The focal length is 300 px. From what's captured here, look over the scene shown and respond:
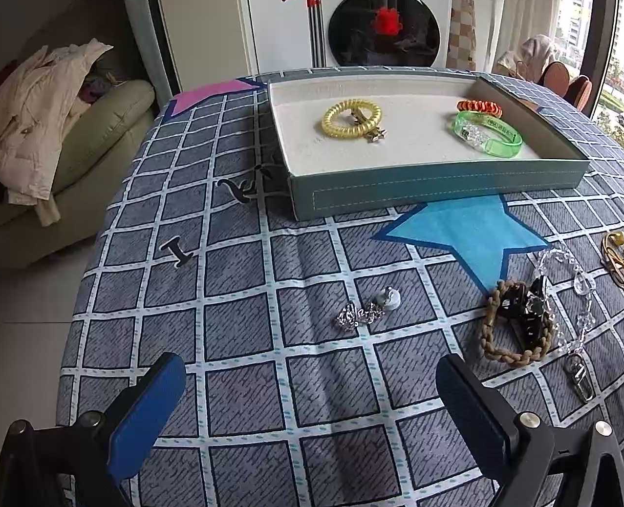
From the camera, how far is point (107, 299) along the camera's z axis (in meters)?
0.17

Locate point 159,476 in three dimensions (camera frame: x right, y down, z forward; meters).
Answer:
(-0.073, 0.105, 0.101)

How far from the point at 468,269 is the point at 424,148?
130 mm

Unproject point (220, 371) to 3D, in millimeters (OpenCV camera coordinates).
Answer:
(-45, 58, 137)

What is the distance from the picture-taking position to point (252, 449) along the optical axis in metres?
0.11

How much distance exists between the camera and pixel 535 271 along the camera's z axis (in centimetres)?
15.7

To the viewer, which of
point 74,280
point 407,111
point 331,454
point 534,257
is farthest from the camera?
point 74,280

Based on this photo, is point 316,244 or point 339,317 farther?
point 316,244

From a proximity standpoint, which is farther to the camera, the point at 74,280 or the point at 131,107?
the point at 74,280

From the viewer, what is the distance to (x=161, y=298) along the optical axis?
168 millimetres

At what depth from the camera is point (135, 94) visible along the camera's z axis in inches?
29.84

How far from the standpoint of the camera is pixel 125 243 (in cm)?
19.9

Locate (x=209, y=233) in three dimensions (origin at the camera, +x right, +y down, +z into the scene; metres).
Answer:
(-0.070, -0.014, 0.198)

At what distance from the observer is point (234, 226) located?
0.20 meters

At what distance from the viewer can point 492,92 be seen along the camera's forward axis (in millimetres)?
308

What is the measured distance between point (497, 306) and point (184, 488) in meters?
0.18

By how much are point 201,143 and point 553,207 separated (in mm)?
345

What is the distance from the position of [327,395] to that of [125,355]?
117 millimetres

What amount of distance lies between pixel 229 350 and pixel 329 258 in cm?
7.6

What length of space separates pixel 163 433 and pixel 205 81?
3.571 feet

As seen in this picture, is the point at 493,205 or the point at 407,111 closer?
the point at 493,205

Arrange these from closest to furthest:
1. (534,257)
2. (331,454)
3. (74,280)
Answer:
(331,454), (534,257), (74,280)

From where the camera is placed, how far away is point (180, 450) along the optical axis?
110 millimetres
